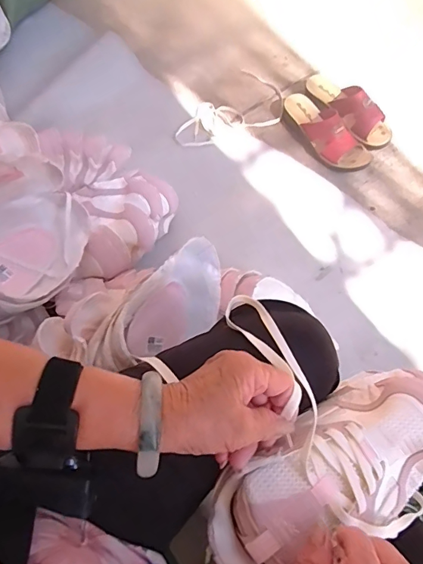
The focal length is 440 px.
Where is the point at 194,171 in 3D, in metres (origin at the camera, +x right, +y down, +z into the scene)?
(-0.034, -0.229, 0.914)

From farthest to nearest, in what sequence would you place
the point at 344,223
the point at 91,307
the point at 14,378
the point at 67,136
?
the point at 344,223
the point at 67,136
the point at 91,307
the point at 14,378

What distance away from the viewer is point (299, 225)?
854mm

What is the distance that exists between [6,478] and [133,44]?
1.026 m

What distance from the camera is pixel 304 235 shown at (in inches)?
33.41

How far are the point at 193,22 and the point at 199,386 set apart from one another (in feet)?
3.385

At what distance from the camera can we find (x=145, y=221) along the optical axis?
0.755 metres

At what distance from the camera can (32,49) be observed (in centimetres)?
105.7

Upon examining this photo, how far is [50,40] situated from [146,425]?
1087 mm

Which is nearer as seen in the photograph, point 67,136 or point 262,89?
point 67,136

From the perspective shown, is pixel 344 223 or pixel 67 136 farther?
pixel 344 223

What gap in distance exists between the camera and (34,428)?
0.258 metres

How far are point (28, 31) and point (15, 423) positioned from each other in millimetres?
1079

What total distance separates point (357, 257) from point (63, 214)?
533mm

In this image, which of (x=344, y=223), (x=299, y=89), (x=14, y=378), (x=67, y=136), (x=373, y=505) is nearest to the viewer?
(x=14, y=378)

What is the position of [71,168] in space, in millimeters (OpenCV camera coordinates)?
(-245, -198, 782)

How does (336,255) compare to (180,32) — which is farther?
(180,32)

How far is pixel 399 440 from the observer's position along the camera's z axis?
331mm

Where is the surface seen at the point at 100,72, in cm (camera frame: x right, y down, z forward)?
(-24.4, -46.2, 98.8)

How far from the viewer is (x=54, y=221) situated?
679mm

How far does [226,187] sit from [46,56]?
572 millimetres

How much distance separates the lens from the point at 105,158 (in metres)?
0.796

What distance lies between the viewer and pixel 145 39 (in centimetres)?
104.9
